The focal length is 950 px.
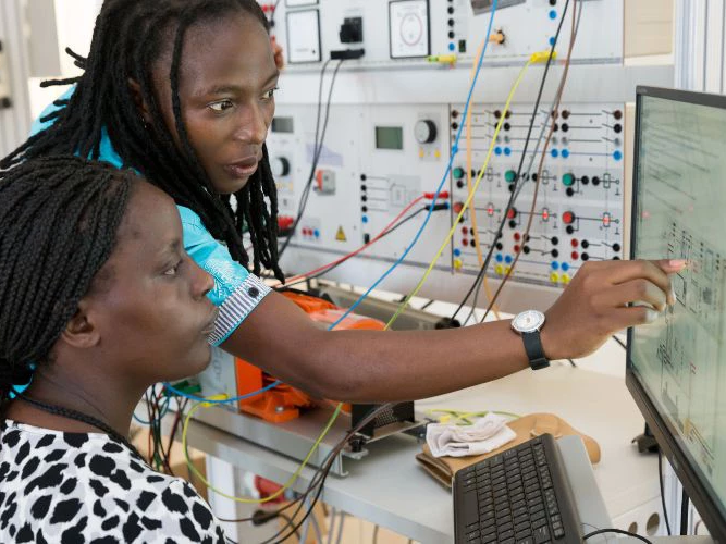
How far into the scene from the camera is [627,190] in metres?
1.72

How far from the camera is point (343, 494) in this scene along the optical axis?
1.51 metres

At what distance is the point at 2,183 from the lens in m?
1.03

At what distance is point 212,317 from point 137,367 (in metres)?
0.11

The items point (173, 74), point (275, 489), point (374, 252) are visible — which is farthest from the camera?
point (275, 489)

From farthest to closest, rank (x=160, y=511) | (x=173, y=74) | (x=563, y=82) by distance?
(x=563, y=82) > (x=173, y=74) > (x=160, y=511)

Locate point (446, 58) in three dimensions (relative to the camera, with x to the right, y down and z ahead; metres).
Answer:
(0.17, -0.44, 1.94)

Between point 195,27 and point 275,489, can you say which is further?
point 275,489

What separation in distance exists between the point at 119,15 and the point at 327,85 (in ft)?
2.95

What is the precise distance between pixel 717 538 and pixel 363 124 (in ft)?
4.67

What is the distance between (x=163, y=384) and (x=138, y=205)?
89cm

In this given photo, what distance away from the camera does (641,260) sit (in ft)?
3.55

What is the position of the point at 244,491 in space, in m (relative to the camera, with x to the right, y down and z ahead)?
(-0.30, 0.55, 2.39)

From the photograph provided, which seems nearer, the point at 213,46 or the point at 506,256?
the point at 213,46

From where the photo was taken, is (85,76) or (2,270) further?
(85,76)

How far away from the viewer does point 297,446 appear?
1.61m

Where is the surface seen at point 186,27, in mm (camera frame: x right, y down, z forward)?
(-245, -339, 1314)

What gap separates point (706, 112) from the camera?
37.0 inches

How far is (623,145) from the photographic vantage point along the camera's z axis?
1705 millimetres

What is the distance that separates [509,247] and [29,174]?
3.68 ft

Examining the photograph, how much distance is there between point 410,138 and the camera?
2.07 m

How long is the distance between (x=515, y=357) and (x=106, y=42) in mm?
739

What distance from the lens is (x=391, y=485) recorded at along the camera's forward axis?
1.51m
